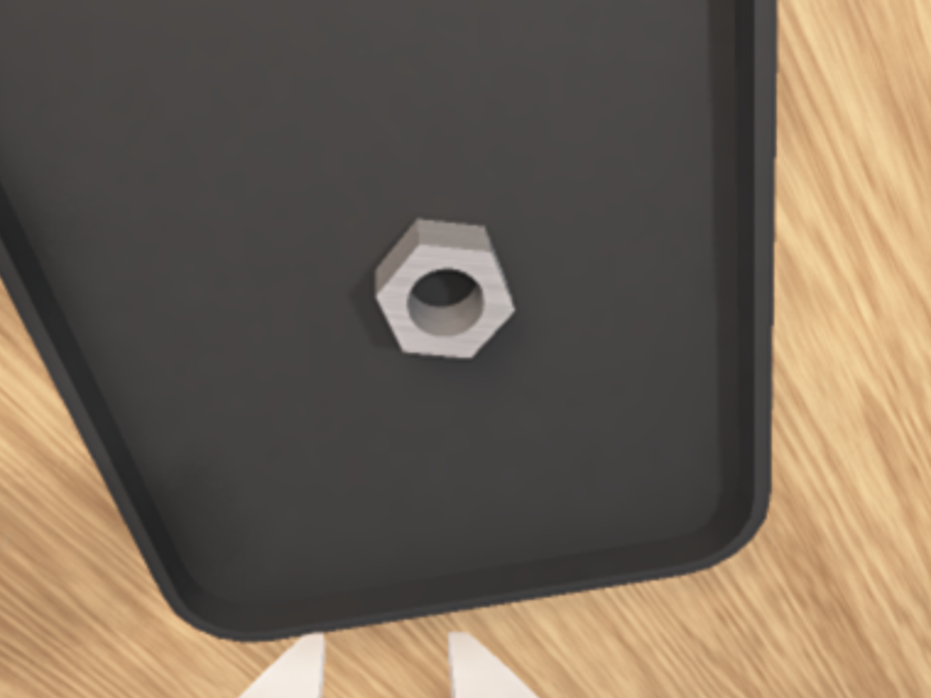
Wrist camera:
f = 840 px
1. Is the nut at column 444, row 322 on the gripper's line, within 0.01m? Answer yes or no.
no
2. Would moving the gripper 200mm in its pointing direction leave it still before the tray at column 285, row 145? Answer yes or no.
no
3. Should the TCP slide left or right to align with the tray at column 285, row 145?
left
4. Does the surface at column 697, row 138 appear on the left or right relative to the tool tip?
right
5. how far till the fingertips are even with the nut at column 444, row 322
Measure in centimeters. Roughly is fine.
12
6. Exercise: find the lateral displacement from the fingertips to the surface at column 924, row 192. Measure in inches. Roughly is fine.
6 right
